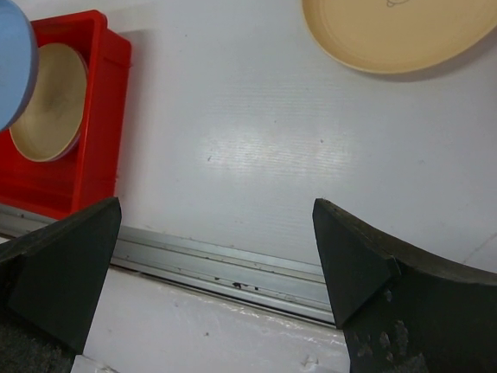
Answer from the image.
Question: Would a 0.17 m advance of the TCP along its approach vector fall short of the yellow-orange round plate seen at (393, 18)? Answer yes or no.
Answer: yes

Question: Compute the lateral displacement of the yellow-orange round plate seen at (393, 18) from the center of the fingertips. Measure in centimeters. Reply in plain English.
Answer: The off-center distance of the yellow-orange round plate seen at (393, 18) from the gripper centerline is 17.3 cm right.

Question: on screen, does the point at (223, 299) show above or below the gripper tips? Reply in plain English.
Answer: The point at (223, 299) appears below the gripper tips in the image.

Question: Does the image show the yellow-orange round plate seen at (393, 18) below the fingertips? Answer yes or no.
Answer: No.

